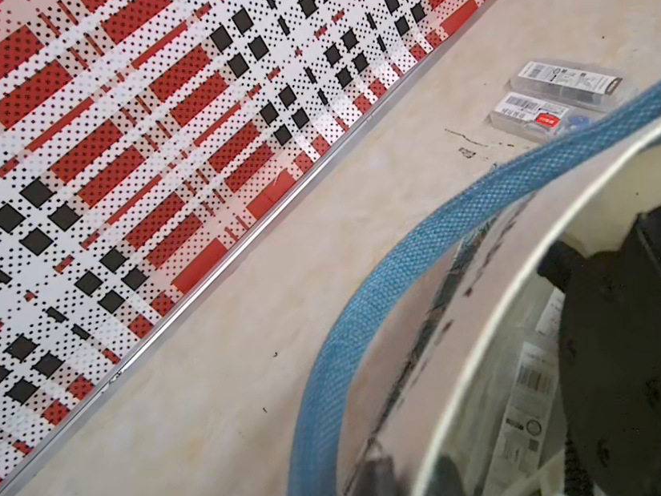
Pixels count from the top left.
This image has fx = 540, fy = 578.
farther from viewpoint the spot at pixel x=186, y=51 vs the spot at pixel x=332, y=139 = spot at pixel x=332, y=139
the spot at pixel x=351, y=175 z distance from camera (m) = 0.63
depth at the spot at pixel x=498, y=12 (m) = 0.69
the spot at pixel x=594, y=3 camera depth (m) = 0.60
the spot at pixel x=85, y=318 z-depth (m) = 0.63
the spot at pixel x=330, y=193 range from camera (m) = 0.63
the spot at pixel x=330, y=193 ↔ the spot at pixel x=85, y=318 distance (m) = 0.29
